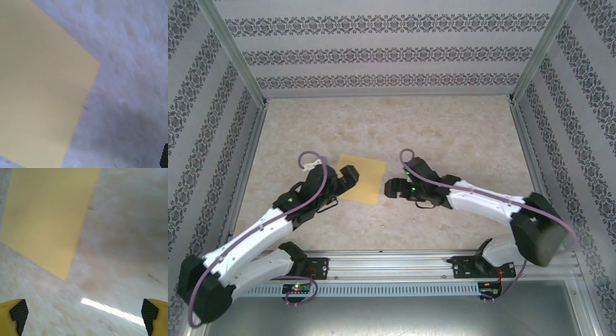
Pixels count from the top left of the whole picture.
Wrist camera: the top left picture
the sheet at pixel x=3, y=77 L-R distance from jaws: Left 72 mm
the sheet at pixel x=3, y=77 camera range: 232 mm
